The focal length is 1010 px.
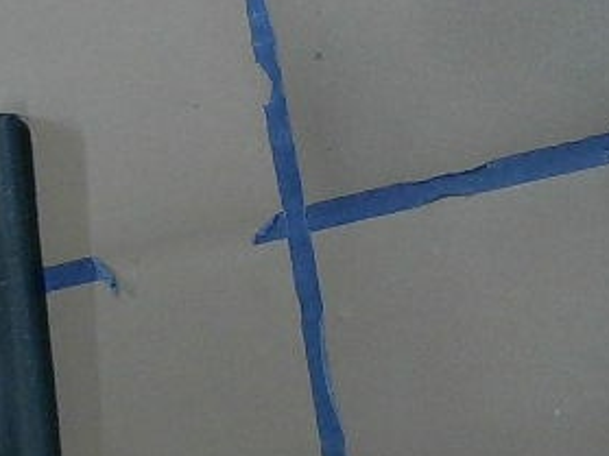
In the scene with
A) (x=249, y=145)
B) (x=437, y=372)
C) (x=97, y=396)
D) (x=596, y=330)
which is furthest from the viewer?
(x=97, y=396)

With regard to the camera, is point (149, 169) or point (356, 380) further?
point (149, 169)

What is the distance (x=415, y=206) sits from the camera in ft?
1.15

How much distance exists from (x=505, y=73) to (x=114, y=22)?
163 millimetres

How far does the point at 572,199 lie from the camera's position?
1.073 ft

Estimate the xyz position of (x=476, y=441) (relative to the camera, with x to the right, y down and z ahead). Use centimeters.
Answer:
(5.8, 7.1, 34.0)

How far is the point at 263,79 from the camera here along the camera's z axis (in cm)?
37.7

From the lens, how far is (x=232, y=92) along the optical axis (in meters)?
0.38

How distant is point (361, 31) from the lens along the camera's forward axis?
360 millimetres

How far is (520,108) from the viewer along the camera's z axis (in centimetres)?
33.5

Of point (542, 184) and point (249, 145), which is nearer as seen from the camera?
point (542, 184)

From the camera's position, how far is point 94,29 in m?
0.41

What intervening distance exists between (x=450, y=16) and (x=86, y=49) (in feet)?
0.51

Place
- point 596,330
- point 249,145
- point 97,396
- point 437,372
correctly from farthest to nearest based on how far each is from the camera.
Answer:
point 97,396, point 249,145, point 437,372, point 596,330

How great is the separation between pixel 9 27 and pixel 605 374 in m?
0.28

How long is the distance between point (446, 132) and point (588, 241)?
61 millimetres

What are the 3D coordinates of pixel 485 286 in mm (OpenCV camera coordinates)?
(61, 20, 340)

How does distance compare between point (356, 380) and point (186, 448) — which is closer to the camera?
point (356, 380)

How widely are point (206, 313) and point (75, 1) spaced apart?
0.14 metres

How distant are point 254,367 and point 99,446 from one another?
0.08 metres

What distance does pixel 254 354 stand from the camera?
14.85 inches

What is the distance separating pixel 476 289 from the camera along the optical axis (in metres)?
0.34

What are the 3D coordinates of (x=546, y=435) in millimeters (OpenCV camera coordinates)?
(79, 67, 330)
